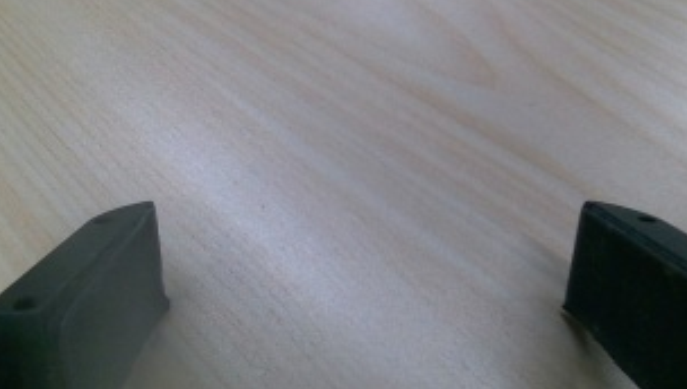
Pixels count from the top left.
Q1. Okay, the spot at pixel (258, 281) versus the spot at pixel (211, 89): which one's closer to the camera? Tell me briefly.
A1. The spot at pixel (258, 281), I think.

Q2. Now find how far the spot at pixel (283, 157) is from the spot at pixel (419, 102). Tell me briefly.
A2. I get 4.5 cm.

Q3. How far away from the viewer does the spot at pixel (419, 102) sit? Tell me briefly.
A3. The spot at pixel (419, 102) sits about 15.2 cm away.

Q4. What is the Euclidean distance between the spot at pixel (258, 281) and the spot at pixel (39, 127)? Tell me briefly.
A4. Looks like 8.7 cm.

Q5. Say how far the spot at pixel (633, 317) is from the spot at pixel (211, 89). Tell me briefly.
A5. 12.6 cm

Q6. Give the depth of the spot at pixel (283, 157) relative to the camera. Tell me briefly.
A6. Estimated at 14.1 cm.

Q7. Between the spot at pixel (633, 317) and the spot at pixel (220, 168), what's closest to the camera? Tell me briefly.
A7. The spot at pixel (633, 317) is closer to the camera.

